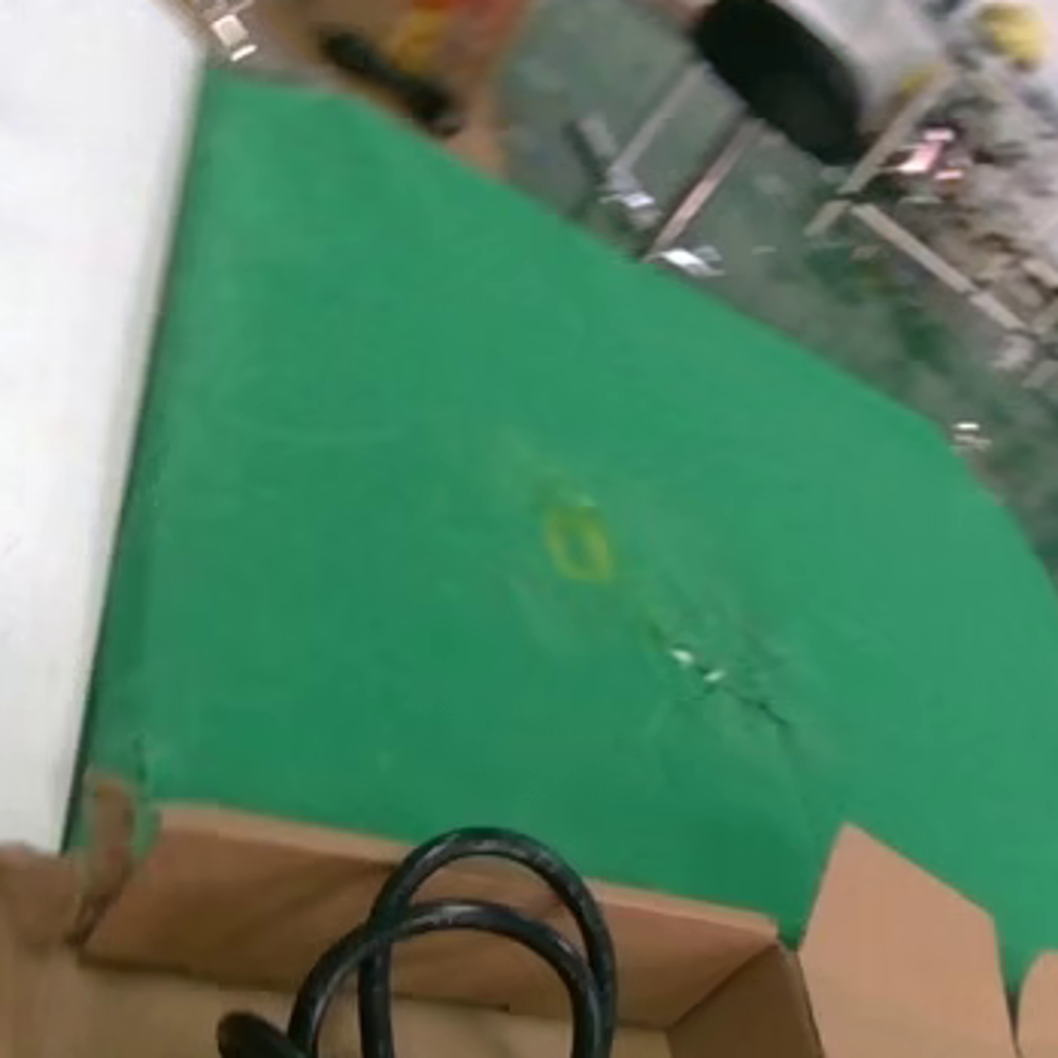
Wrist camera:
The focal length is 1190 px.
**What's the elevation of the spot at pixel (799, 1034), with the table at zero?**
2.0 inches

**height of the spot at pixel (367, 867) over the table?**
2.3 inches

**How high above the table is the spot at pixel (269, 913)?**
1.5 inches

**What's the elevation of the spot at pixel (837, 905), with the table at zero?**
2.1 inches

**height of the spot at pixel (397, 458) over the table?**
0.0 inches

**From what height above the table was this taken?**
10.4 inches

